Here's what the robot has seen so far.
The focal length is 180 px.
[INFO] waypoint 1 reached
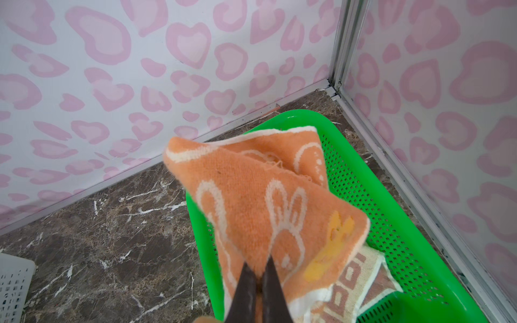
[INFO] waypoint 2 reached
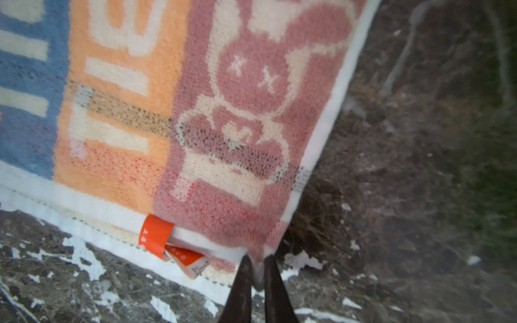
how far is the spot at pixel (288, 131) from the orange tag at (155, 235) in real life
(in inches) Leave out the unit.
3
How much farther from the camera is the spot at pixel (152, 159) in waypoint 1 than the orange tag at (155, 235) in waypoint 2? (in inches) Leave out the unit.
15
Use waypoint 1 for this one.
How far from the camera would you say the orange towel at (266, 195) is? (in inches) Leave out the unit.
4
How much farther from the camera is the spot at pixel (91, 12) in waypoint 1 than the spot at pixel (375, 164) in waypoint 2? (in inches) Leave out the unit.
6
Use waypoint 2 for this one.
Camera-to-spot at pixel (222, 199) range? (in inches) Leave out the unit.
3
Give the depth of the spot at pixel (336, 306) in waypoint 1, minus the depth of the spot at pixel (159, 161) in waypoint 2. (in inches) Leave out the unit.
7
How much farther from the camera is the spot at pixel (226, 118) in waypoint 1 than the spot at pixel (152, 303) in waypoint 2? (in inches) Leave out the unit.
13
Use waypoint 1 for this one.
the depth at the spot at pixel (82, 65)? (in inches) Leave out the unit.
11
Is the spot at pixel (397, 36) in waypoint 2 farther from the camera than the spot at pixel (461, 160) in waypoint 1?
No
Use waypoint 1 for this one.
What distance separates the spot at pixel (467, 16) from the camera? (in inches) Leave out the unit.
8
